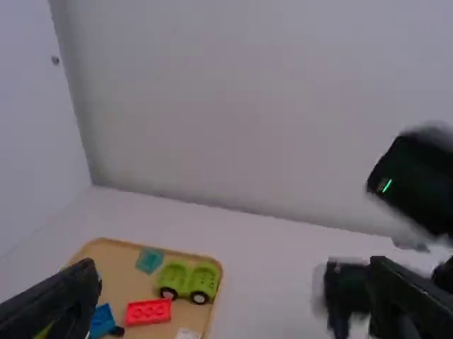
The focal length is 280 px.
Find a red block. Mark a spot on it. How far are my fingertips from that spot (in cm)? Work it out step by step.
Where the fingertips would meet: pixel (233, 272), depth ~ 9.5 cm
Red block: pixel (148, 312), depth ~ 40.0 cm
Forward = object depth - fingertip depth = 40.0 - 9.5 = 30.5 cm
Right of the fingertips ~ -12.2 cm
Down from the fingertips ~ 17.0 cm
Straight-line distance = sqrt(forward**2 + right**2 + down**2) = sqrt(30.5**2 + (-12.2)**2 + 17.0**2) = 37.0 cm
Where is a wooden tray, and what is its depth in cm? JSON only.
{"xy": [117, 260], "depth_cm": 49.2}
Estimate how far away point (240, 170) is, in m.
0.62
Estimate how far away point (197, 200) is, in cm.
68.5
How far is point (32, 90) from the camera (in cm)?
50.7
